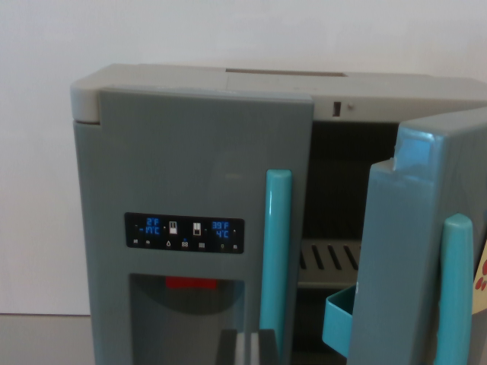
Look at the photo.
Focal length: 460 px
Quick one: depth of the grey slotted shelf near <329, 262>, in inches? 18.1 in
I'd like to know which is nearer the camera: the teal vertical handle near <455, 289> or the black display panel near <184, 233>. the teal vertical handle
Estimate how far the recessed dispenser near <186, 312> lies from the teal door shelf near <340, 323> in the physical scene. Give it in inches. 5.4 in
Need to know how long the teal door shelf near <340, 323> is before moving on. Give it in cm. 4.3 cm
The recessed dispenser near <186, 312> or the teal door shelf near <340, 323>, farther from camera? the recessed dispenser
